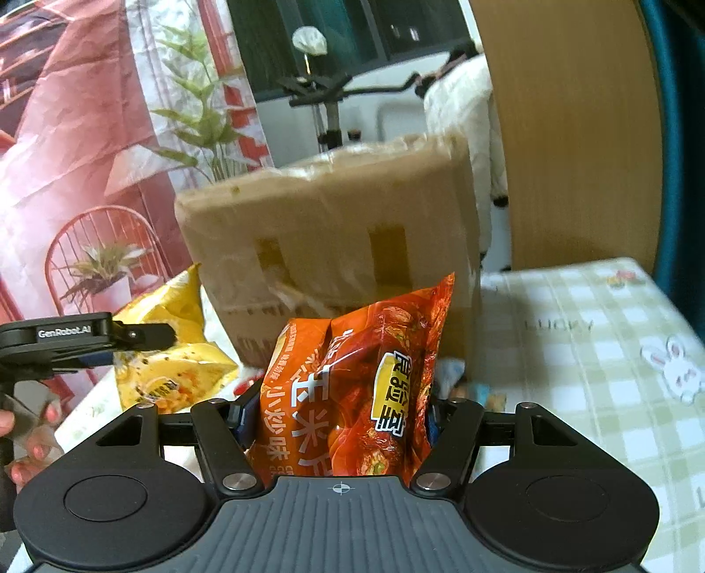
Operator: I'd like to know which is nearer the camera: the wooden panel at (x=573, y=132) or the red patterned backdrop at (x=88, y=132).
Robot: the wooden panel
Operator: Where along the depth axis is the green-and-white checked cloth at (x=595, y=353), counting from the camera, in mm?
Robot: approximately 283 millimeters
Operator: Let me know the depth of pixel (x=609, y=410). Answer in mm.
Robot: approximately 222 millimeters
